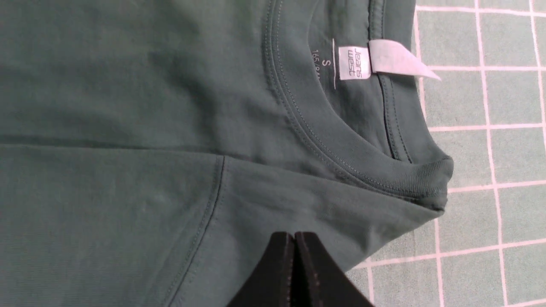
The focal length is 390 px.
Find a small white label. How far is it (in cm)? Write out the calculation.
Position in the image: (355, 69)
Edge pixels: (353, 46), (355, 79)
Size in the image = √((355 - 353)² + (79 - 46)²) = 33 px
True size ≈ 2.0 cm
Distance from the camera = focal length · true size / size in the image = 390 · 2.0 / 33 = 23.6 cm
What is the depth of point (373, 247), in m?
0.23
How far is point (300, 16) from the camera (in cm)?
23.3
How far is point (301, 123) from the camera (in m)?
0.23
